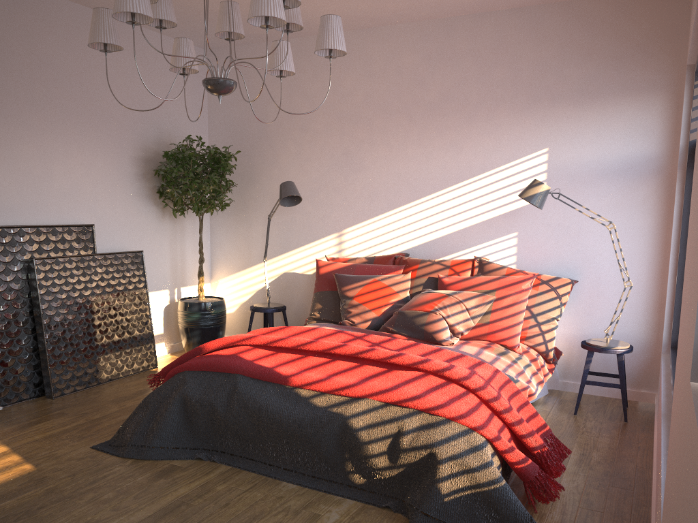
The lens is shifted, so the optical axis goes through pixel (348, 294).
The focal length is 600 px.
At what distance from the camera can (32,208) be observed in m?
4.40

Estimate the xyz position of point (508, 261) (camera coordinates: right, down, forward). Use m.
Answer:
(1.27, -0.27, 4.81)

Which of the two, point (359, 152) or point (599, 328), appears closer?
point (599, 328)

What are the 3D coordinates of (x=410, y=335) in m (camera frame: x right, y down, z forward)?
(0.41, 0.27, 4.07)

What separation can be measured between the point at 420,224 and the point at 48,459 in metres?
3.25

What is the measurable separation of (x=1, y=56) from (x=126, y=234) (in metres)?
1.62

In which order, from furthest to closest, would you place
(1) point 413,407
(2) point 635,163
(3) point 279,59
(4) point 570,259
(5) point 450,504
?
(4) point 570,259, (2) point 635,163, (3) point 279,59, (1) point 413,407, (5) point 450,504

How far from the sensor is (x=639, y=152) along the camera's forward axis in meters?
4.30

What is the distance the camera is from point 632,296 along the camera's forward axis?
4.43 metres

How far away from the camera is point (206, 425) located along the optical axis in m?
3.34

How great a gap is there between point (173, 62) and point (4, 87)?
1.63 m

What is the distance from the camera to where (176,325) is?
5.82 meters

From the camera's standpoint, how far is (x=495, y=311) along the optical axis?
4.14 m

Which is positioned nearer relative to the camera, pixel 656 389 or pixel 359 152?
pixel 656 389

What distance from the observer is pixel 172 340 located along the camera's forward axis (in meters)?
5.79

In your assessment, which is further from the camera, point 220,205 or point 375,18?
point 220,205

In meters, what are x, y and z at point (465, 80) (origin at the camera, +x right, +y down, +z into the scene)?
(0.93, -1.70, 4.80)

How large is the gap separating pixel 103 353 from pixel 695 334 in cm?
446

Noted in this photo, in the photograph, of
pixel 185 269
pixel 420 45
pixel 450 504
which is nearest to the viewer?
pixel 450 504

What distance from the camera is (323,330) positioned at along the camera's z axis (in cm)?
377

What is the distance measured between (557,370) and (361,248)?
1.94m

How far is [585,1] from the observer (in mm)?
4345

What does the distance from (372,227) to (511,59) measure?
174 cm
